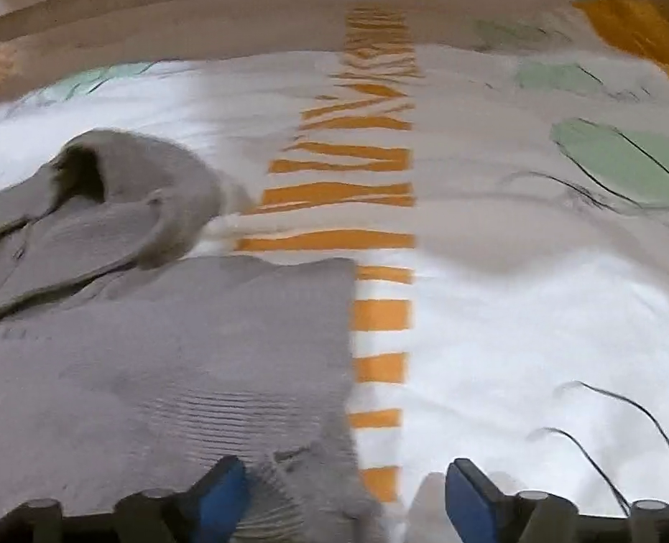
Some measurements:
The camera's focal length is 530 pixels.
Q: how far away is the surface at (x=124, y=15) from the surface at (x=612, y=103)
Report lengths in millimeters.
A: Roughly 969mm.
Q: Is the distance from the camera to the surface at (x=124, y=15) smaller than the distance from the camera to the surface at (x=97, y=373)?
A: No.
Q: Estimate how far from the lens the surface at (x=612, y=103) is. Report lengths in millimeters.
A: Roughly 461mm.
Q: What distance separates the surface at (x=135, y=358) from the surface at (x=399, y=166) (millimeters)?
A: Roughly 223mm.
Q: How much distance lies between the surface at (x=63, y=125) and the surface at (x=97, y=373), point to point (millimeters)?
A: Roughly 460mm.
